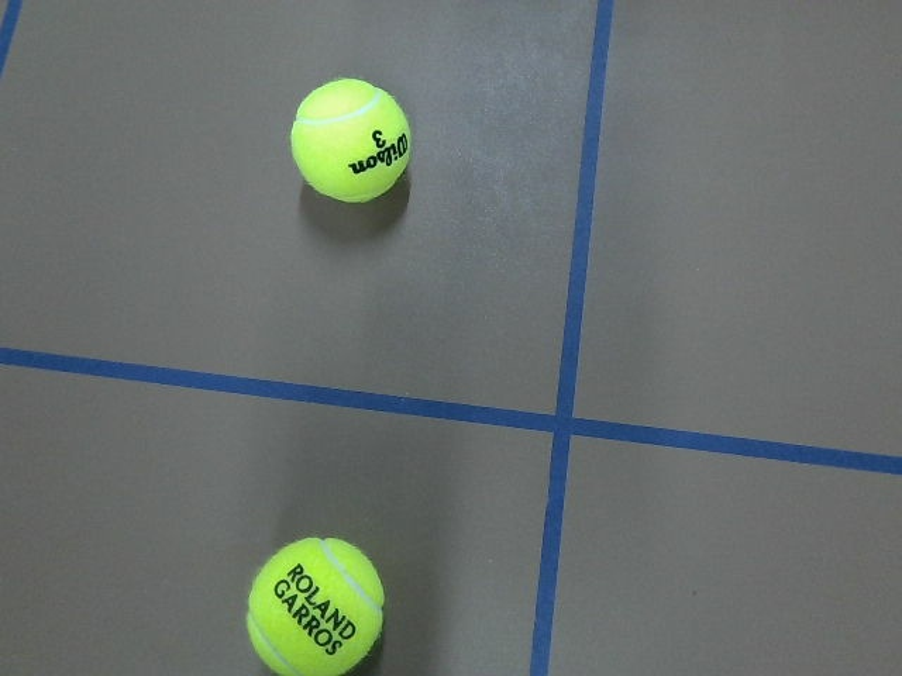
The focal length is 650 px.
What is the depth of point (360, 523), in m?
0.379
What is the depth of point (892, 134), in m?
0.410
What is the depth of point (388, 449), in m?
0.386
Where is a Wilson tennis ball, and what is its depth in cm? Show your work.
Pixel: (348, 130)
Edge pixels: (350, 79), (350, 202)
Apparent size = 202 − 79 = 123 px
Physical size ≈ 6.8 cm
Depth = focal length × physical size / apparent size = 650 × 6.8 / 123 = 35.9 cm
